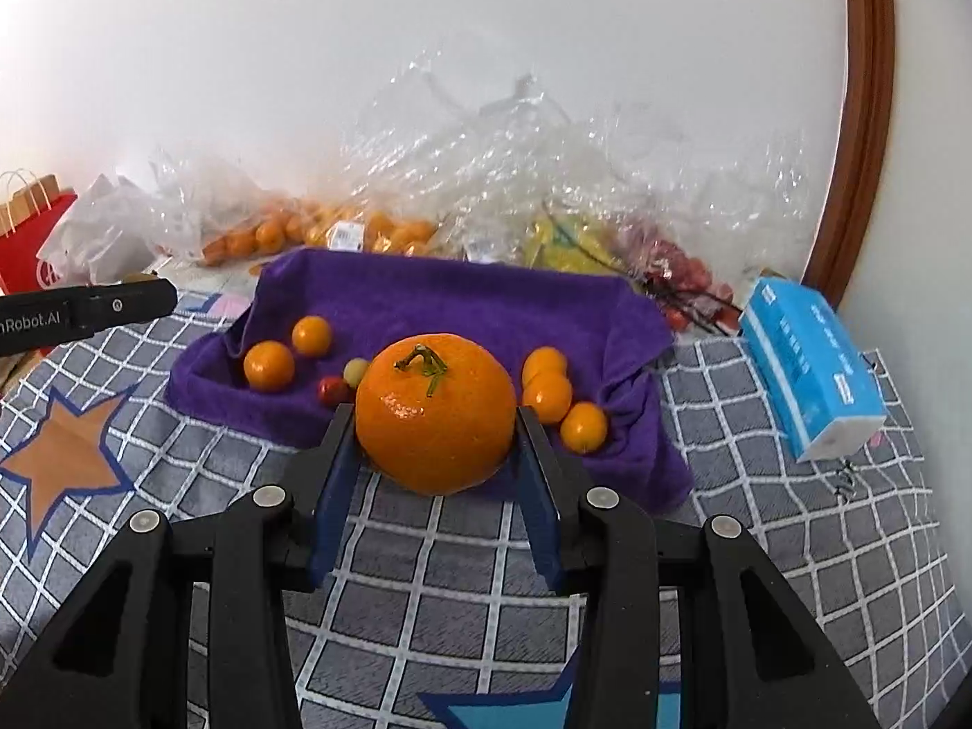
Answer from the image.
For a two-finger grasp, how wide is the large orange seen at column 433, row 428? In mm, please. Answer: I'd say 41 mm.
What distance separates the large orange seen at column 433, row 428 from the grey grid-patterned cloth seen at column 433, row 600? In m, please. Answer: I get 0.156 m.
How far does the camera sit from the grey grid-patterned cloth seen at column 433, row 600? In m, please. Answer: Maybe 0.189 m.
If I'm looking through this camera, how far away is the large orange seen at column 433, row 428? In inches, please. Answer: Somewhere near 3.8 in.
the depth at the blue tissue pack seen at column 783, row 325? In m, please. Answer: Around 0.261 m.
